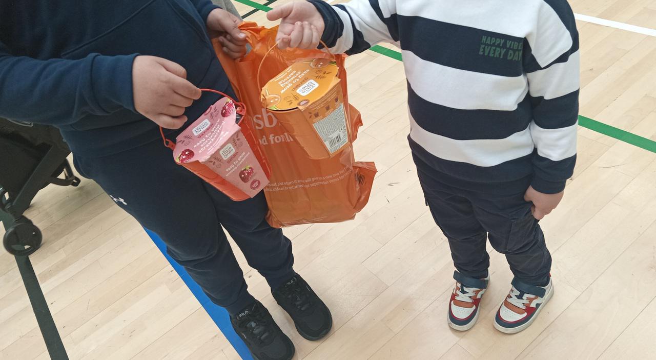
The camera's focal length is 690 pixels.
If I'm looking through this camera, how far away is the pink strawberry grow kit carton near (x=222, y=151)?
~117.6 cm

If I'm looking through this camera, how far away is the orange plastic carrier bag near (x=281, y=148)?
~139.3 cm

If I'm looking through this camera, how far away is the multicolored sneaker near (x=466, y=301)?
~162.0 cm

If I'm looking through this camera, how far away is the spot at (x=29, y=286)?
~210.0 cm

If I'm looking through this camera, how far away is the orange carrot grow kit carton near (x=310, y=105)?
~116.4 cm

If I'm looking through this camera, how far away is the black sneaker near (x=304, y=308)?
~168.7 cm

